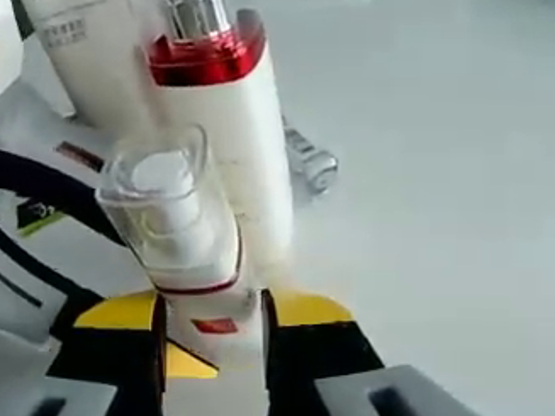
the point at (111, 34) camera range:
11.0cm
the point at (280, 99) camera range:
29.7cm
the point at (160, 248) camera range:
9.2cm
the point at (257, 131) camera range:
12.8cm
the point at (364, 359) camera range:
7.8cm
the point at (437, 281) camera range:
17.8cm
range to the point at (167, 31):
10.5cm
